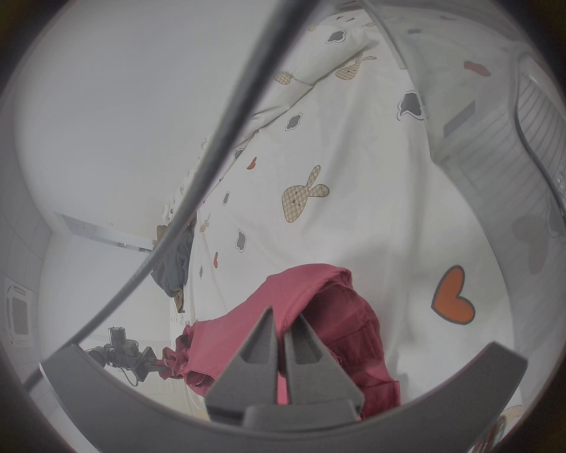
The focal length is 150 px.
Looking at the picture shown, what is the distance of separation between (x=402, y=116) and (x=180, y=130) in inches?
43.62

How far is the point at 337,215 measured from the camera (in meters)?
0.159

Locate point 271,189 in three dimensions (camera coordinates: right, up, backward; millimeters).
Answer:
(-19, 65, -265)

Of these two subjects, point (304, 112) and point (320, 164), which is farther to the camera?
point (304, 112)

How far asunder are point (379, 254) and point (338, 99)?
24.1cm

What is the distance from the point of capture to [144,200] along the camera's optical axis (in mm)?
1173

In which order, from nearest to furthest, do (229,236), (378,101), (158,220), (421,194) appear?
(421,194) → (378,101) → (229,236) → (158,220)

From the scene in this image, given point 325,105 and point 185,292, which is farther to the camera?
point 185,292

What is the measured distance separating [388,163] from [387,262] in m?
0.093

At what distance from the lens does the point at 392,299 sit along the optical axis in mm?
102

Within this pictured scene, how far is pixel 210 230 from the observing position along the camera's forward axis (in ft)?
1.568

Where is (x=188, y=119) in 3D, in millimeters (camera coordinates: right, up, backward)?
(-564, 641, -705)

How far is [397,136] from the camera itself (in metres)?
0.118

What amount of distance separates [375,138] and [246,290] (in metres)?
0.289

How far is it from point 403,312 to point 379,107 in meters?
0.220

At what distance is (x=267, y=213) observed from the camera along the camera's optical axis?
0.258 metres

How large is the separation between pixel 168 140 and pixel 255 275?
1.097m

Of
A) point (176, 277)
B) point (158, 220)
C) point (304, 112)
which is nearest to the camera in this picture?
point (304, 112)

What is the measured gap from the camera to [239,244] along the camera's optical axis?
1.002ft

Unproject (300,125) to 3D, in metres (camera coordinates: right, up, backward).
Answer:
(0.033, 0.190, -0.253)

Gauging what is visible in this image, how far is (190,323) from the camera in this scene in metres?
0.461

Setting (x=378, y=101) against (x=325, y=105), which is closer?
(x=378, y=101)

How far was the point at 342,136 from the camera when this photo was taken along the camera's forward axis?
0.175 meters
